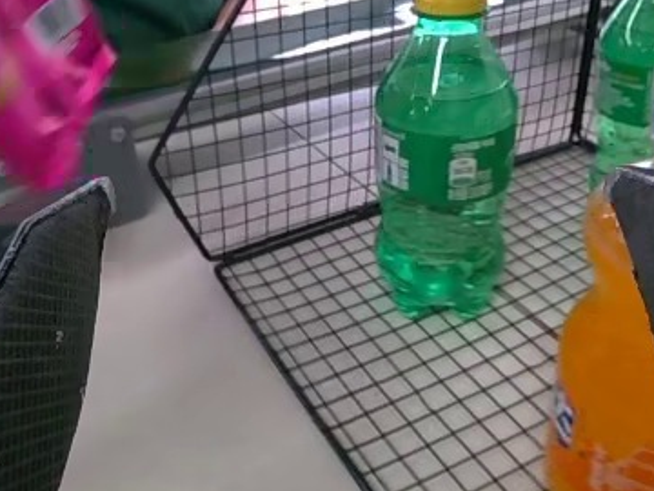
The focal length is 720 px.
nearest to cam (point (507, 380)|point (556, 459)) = point (556, 459)
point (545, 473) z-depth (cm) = 26
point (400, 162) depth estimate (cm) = 30
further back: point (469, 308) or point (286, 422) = point (469, 308)
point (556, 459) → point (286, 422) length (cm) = 11
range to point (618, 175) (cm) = 11
